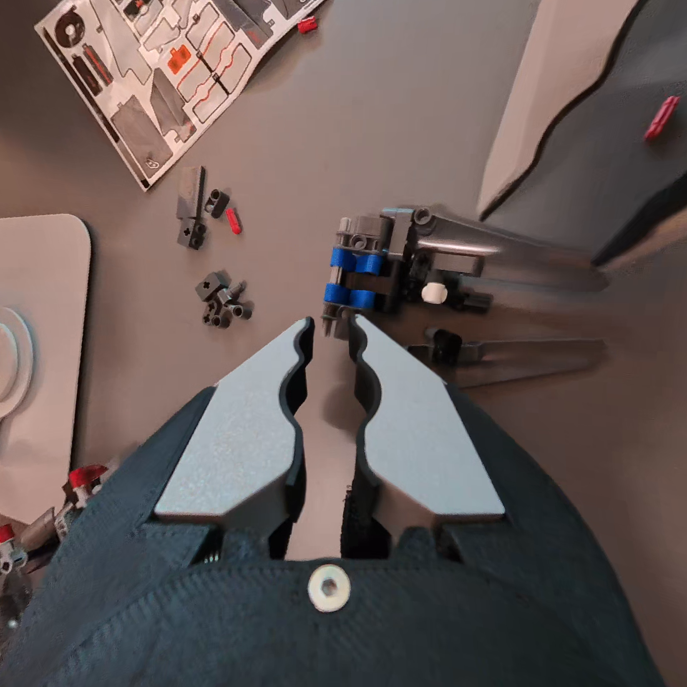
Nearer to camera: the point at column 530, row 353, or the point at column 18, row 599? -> The point at column 530, row 353 is in front.
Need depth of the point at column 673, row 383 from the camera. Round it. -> Roughly 0.14 meters from the viewpoint.
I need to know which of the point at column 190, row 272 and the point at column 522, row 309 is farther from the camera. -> It would be the point at column 190, row 272.
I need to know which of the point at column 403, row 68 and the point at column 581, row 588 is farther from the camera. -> I'd go with the point at column 403, row 68.
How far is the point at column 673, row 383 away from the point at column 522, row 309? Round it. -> That's roughly 0.06 meters.
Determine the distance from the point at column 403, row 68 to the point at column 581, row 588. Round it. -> They're about 0.22 meters apart.
